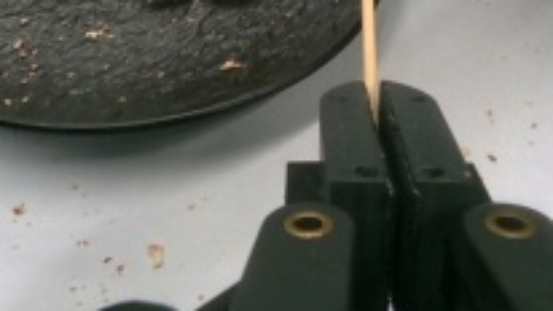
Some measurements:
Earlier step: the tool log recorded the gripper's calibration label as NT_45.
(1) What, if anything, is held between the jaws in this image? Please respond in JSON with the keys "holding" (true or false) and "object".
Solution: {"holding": true, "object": "thin wooden stick"}
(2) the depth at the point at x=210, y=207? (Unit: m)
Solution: 0.188
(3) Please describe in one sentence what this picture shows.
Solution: A black two-jawed gripper holds a thin wooden stick beside a dark, textured round plate on a pale surface scattered with brown crumbs.
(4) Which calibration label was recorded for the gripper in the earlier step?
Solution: The recorded calibration label was NT_45.
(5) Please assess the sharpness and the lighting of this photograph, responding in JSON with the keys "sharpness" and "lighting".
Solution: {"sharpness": "somewhat soft, with low fine detail", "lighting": "adequate, with a soft shadow beneath the plate"}
